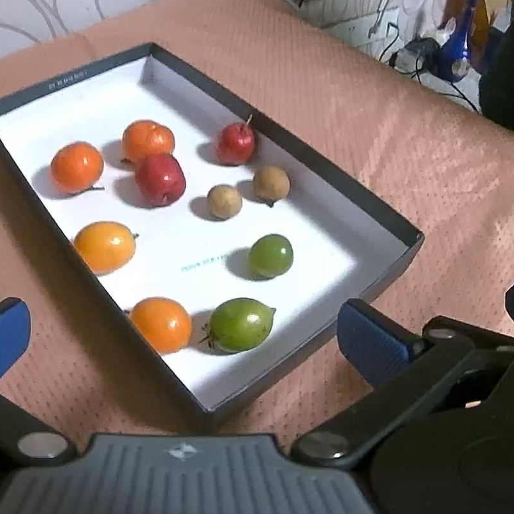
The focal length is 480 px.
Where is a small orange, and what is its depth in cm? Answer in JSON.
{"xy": [162, 320], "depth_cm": 24.8}
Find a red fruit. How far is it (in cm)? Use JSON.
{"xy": [159, 173], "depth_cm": 32.6}
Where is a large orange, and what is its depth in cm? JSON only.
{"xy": [77, 168], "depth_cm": 33.0}
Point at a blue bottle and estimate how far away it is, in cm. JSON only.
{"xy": [453, 64], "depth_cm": 117.0}
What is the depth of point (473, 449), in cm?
5.3
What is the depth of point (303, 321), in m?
0.28
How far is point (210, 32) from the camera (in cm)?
54.9
